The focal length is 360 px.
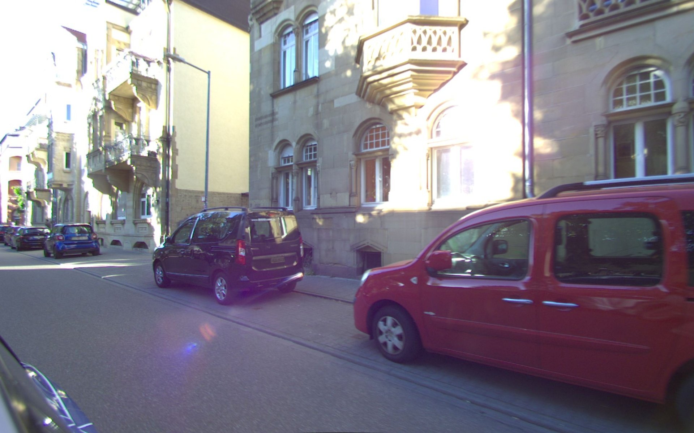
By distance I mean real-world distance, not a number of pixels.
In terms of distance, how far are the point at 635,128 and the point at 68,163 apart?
35634 millimetres

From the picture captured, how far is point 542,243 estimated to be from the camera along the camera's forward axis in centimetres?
300

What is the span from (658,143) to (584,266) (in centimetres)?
1042

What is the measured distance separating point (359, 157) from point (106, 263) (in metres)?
11.4

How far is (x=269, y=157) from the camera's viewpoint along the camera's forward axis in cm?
1128

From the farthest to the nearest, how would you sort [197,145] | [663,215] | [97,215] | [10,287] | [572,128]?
[97,215] → [197,145] → [10,287] → [572,128] → [663,215]

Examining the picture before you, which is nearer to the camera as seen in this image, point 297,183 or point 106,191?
point 297,183

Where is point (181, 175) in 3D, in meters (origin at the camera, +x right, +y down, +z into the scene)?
(-7.51, -1.81, 16.93)

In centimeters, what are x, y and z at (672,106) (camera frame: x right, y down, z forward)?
(491, -157, 535)

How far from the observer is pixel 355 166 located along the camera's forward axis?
9099mm

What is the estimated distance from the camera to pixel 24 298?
7.32 meters

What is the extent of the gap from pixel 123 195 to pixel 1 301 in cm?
1486

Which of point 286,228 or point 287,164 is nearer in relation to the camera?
point 286,228

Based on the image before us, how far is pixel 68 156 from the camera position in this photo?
29.1 metres

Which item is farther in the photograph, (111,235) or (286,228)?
(111,235)

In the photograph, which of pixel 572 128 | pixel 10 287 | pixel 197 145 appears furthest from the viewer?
pixel 197 145

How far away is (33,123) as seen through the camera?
110 ft

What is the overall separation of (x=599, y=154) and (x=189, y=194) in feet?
52.8

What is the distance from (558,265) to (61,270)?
48.1ft

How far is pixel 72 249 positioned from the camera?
52.2ft

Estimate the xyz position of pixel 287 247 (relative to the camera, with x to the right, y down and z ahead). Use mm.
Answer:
(-1063, 609, 7043)

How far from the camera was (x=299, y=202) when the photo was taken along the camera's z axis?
1056 centimetres

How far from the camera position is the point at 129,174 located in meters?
19.2
